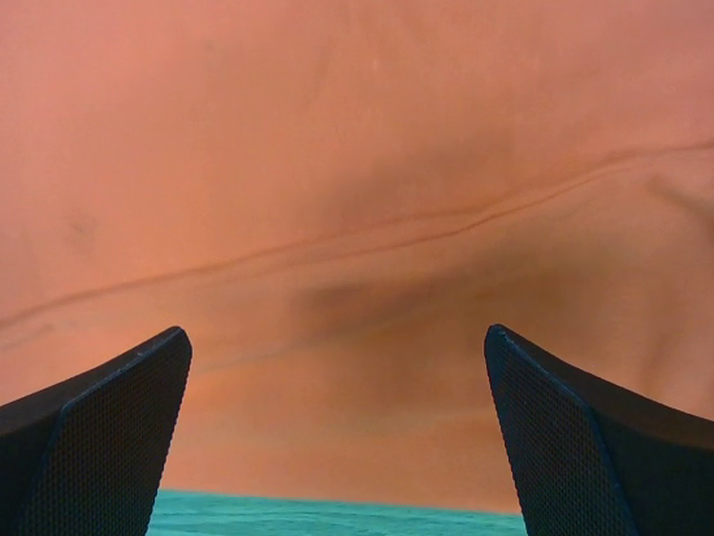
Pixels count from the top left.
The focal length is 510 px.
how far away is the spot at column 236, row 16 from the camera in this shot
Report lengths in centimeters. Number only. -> 17.9
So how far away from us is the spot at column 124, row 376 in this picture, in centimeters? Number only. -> 10.7
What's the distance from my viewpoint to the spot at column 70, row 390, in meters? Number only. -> 0.097
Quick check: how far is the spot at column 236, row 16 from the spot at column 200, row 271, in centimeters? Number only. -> 9.8
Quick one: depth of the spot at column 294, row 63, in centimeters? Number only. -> 17.7
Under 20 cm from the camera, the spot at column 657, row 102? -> Yes.
